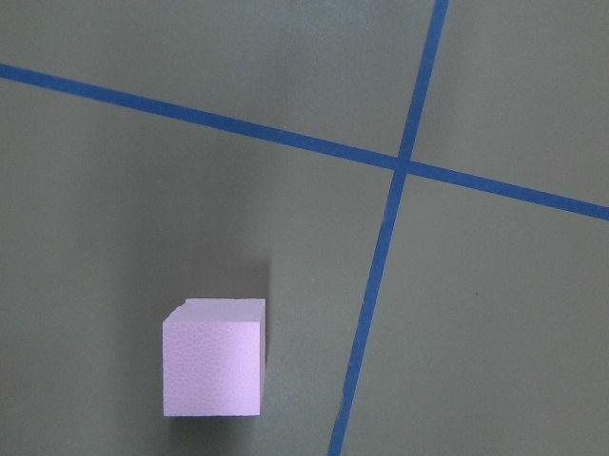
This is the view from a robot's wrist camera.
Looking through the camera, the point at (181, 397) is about 27.8 cm away.
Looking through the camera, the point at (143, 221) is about 33.2 cm away.
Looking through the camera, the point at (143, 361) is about 34.0 cm away.
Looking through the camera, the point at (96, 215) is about 33.0 cm away.
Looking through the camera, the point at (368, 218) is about 34.0 cm away.
